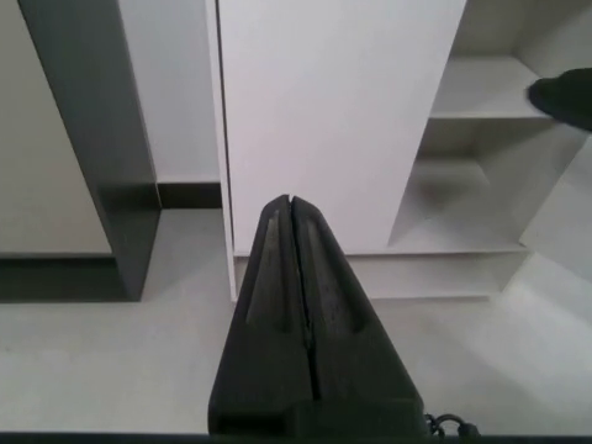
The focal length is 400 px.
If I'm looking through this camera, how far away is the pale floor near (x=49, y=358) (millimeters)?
591 mm, roughly.

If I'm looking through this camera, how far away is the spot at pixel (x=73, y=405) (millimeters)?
545 mm, roughly.

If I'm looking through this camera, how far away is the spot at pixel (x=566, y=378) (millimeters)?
642 mm, roughly.

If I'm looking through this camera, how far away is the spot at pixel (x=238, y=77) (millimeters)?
415 mm, roughly.

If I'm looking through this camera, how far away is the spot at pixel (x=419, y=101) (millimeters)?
457 mm, roughly.

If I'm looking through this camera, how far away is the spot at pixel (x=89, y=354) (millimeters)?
600 mm, roughly.

